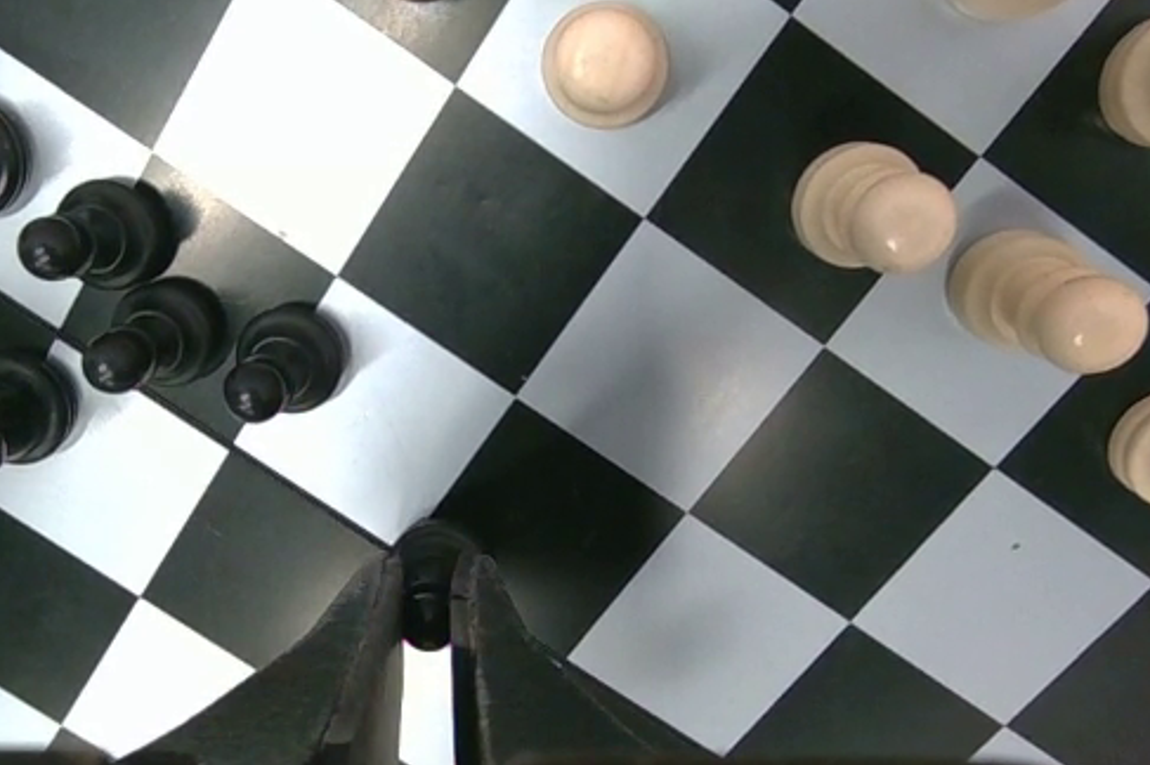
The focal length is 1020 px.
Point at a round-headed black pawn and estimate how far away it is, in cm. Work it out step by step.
Pixel: (102, 242)
Edge pixels: (96, 180), (96, 286)
Span in the image = 286 - 180 = 106 px
True span ≈ 1.5 cm
Depth = focal length × true span / span in the image = 1020 × 1.5 / 106 = 14.4 cm
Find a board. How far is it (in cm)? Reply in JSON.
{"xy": [804, 520], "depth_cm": 15.3}
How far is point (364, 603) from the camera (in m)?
0.12
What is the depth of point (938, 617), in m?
0.16
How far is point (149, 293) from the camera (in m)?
0.15
